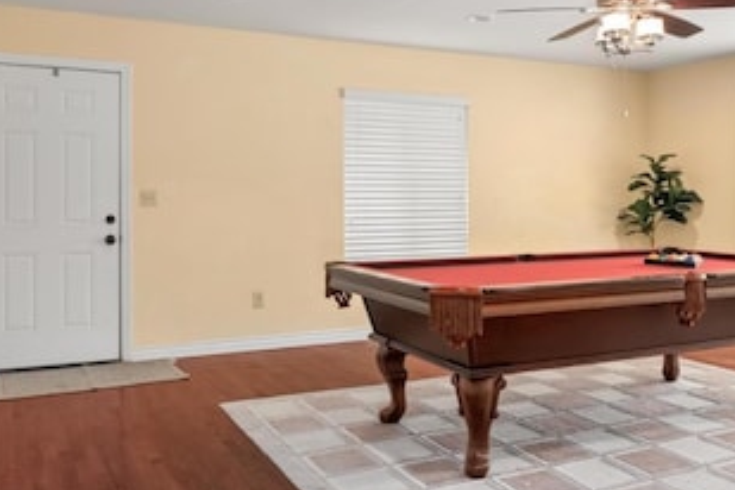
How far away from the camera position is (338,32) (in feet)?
19.4

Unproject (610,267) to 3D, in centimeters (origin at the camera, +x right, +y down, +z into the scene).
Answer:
(138, 12, 426)

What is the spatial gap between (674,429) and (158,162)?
3881 mm

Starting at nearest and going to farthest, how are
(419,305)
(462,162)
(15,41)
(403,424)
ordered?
1. (419,305)
2. (403,424)
3. (15,41)
4. (462,162)

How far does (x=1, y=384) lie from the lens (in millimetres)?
4981

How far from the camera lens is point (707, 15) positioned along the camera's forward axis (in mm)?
5209

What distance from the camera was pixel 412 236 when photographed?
6.68 meters

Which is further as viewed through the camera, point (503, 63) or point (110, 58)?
point (503, 63)

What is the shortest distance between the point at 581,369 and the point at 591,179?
2.88 meters

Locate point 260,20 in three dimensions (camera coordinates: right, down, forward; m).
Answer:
(-0.78, -1.65, 5.50)

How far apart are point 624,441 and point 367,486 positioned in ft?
4.45

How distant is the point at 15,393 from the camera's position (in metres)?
4.77

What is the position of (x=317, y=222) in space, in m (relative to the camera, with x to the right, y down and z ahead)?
(-0.40, -0.20, 6.24)

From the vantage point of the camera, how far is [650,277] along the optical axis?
343 cm

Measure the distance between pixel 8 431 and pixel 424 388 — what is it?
7.64ft

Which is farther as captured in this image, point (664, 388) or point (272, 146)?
point (272, 146)

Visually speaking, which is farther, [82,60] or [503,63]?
[503,63]

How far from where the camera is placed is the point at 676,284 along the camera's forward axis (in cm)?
342

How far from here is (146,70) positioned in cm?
555

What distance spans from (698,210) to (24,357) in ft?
19.7

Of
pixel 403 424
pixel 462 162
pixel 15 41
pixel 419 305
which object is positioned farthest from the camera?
pixel 462 162

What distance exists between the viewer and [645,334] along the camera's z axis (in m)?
3.62

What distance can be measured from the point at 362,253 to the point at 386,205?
46 centimetres
